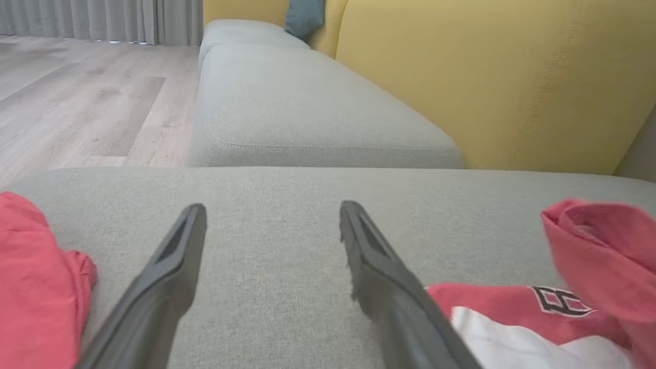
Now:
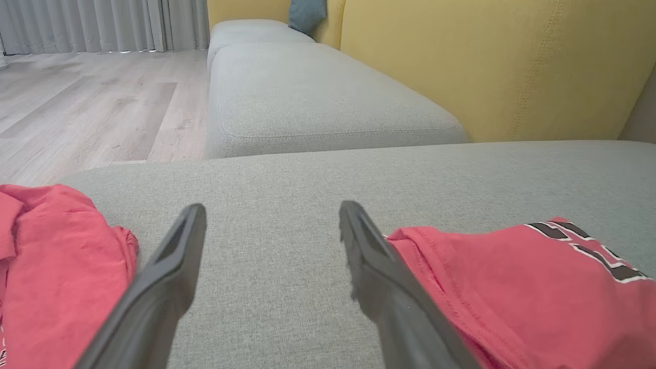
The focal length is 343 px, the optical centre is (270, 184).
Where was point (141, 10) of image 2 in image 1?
[134, 1]
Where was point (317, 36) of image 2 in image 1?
[312, 43]
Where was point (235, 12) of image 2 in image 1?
[230, 12]
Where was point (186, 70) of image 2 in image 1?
[175, 66]
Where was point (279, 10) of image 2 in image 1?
[276, 14]
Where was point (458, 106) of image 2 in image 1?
[456, 128]
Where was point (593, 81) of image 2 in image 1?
[597, 114]
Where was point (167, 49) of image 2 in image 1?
[158, 42]
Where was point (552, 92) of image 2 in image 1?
[555, 122]
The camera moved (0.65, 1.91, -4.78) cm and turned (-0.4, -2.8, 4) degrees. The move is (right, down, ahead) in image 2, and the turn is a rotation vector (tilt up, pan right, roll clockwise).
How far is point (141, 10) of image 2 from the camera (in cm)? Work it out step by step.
In image 1: (134, 1)
Lens distortion: small
Without the rotation = (134, 1) rotated by (0.4, 2.8, -4) degrees = (140, 11)
Parallax in x = 140 - 141 = -1 px, too small to triangulate
Estimated depth ≈ 334.9 cm
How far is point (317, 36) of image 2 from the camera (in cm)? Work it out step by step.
In image 1: (312, 43)
Lens distortion: small
Without the rotation = (312, 43) rotated by (0.4, 2.8, -4) degrees = (319, 36)
Parallax in x = 319 - 317 = 2 px, too small to triangulate
Estimated depth ≈ 191.1 cm
